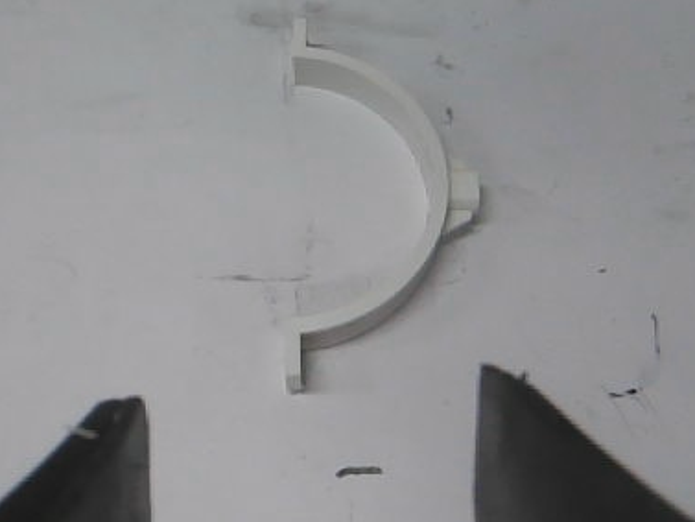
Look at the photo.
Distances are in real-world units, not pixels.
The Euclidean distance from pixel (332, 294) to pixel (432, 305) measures 3.8 centimetres.
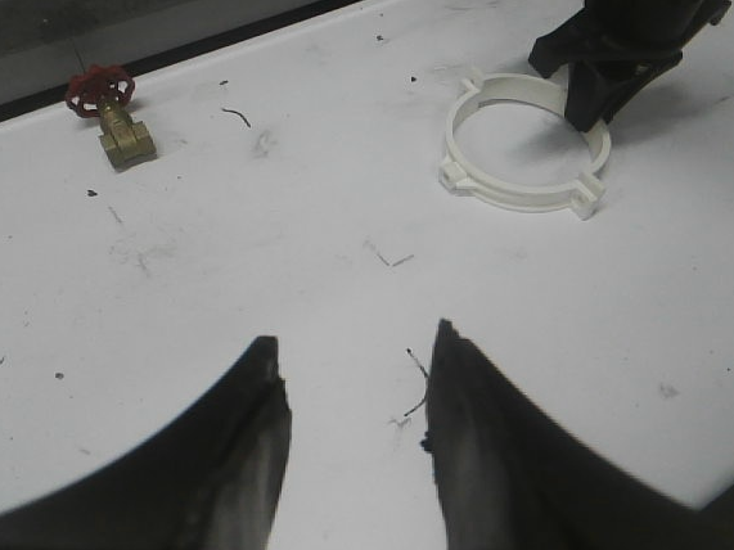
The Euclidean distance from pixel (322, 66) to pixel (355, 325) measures 26.0 centimetres.
